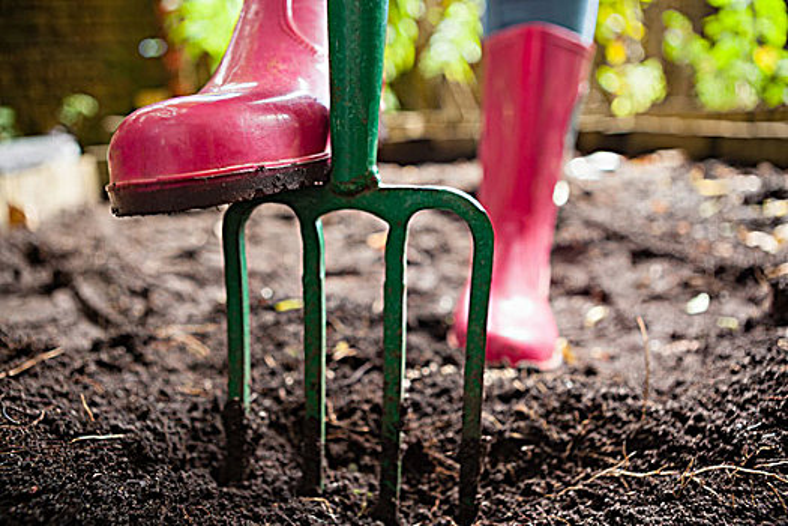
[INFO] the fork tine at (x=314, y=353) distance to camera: 73.3 cm
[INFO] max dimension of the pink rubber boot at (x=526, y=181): 32.2 cm
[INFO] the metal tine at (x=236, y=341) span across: 1.6 cm
